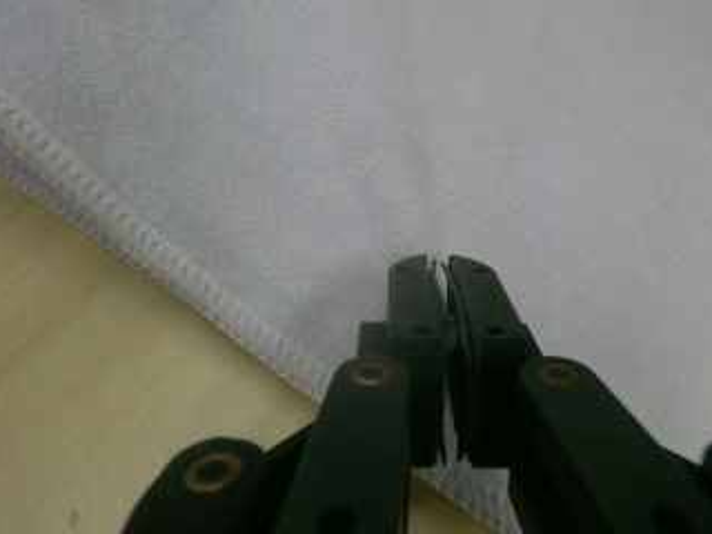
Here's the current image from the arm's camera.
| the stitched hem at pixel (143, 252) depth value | 4 inches |
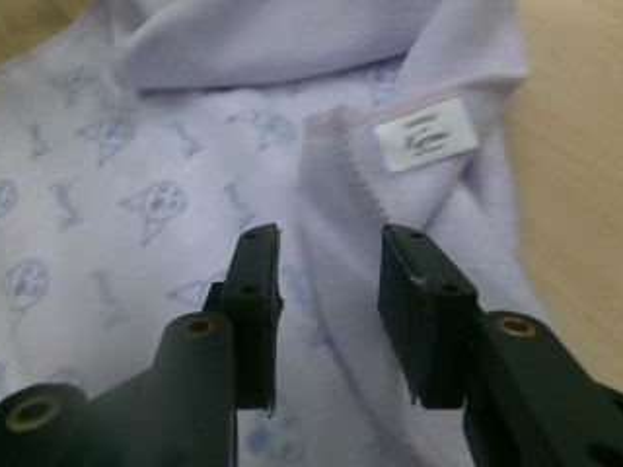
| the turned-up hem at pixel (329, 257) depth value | 5 inches |
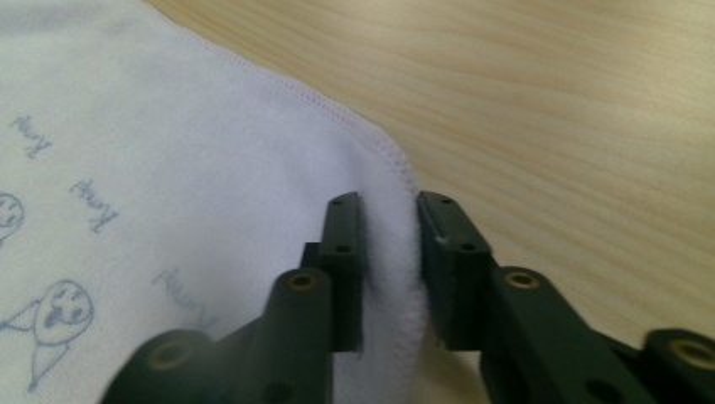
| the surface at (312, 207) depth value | 4 inches |
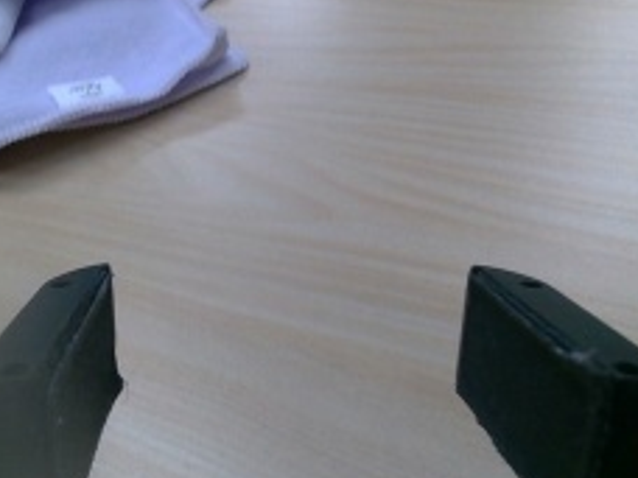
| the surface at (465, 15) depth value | 13 inches |
